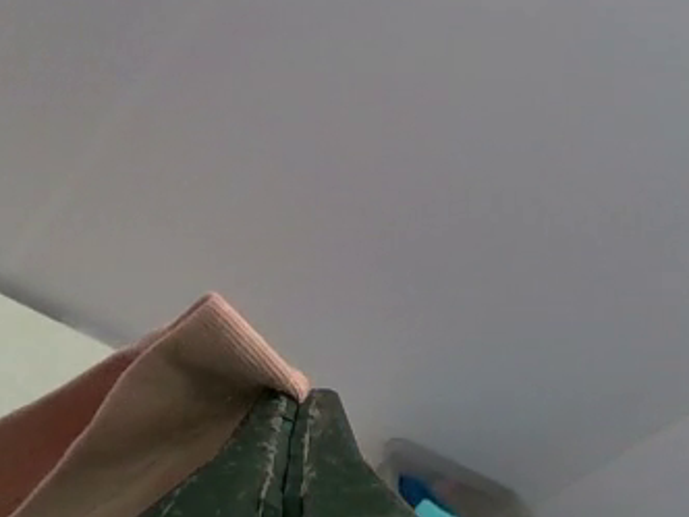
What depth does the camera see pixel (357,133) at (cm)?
Approx. 80.8 cm.
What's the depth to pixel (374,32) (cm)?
Approx. 74.3 cm.
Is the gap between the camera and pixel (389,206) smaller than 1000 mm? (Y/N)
Y.
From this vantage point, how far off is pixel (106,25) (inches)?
Approx. 28.5 in.
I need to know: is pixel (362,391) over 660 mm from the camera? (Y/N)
Y.
